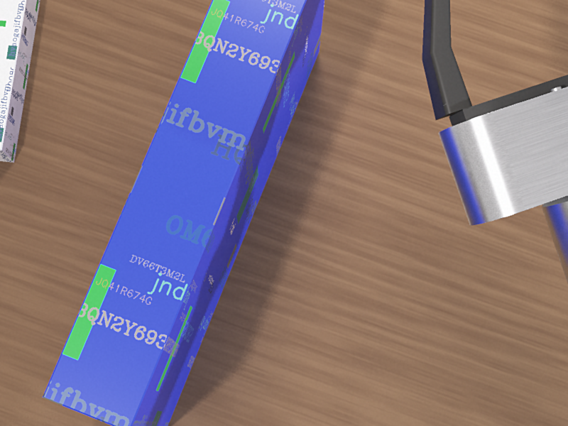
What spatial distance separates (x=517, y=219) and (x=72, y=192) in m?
0.335

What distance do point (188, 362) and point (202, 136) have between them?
202 mm

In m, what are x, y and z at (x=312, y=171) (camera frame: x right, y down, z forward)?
(0.022, -0.031, 0.830)

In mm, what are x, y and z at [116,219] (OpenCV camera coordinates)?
(-126, 5, 822)

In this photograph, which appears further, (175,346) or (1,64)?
(1,64)

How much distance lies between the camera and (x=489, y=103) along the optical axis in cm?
51.1

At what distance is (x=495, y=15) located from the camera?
0.854 metres

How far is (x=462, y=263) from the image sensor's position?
2.680ft

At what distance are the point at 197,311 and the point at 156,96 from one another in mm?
212

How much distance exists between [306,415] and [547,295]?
0.654ft

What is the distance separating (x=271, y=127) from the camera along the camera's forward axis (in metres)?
0.720

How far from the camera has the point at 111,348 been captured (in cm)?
60.7

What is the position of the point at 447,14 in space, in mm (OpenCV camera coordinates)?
(76, -93, 513)

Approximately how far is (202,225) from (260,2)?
0.137 m

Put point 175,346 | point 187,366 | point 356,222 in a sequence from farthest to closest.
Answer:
1. point 356,222
2. point 187,366
3. point 175,346

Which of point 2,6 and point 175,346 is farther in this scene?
point 2,6

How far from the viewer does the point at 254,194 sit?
775 mm

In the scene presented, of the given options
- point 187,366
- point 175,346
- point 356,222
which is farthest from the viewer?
point 356,222

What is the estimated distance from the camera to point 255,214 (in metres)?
0.823

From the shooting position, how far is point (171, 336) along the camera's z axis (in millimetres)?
621

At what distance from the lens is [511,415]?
79.6 cm

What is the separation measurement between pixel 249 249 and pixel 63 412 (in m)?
0.179
